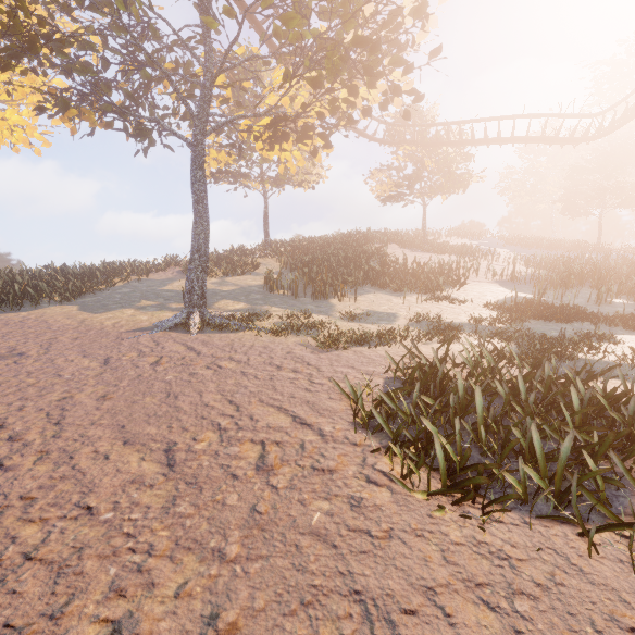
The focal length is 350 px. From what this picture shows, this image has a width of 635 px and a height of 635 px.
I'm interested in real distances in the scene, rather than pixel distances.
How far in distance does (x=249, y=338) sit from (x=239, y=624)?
27.7 feet

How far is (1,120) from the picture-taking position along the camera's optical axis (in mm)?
17967

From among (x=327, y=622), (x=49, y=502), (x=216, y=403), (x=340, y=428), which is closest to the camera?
(x=327, y=622)

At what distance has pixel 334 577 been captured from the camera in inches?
115

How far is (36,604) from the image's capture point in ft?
8.34

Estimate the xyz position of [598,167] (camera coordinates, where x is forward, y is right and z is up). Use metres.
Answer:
(39.28, 30.73, 16.33)

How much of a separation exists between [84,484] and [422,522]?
12.4ft

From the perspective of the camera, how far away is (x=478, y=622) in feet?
8.67

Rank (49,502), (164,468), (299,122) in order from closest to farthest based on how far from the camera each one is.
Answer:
(49,502) < (164,468) < (299,122)

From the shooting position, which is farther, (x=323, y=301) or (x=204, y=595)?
(x=323, y=301)

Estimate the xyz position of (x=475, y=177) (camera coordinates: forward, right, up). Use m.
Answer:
(31.27, 13.88, 12.26)

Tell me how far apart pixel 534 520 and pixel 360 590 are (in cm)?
214

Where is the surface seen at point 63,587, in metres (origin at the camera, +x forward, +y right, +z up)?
(2.68, -2.03, -2.16)

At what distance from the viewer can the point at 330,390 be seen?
22.9 ft

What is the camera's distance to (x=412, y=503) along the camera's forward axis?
3852 mm

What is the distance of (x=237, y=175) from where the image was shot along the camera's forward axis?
26897mm

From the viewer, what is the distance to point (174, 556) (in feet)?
9.91

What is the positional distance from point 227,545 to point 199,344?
7375 millimetres

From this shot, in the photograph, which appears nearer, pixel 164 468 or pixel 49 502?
pixel 49 502

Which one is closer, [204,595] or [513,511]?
[204,595]

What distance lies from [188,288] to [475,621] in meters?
11.6

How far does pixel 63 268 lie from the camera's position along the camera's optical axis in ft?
68.4

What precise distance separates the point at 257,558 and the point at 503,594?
6.86 feet
